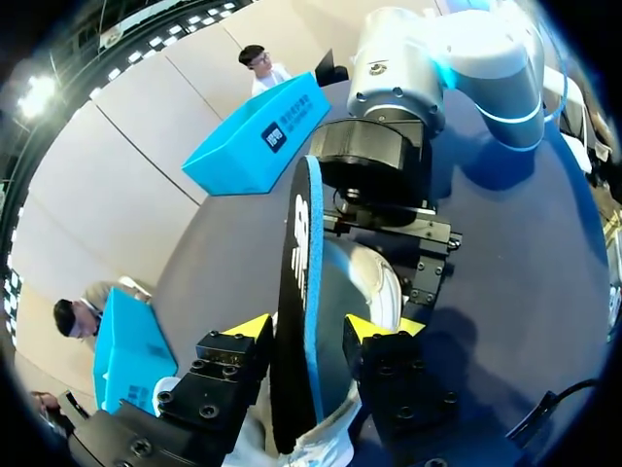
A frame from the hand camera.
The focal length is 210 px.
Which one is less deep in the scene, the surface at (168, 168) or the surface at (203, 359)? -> the surface at (203, 359)
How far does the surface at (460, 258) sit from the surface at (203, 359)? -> 9.2 inches
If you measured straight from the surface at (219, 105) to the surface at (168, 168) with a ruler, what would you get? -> 32.7 inches
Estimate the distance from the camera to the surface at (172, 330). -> 13.7 inches
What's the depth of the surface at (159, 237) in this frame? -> 51.2 inches
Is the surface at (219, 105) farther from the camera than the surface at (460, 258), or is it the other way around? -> the surface at (219, 105)
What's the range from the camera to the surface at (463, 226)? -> 7.5 inches
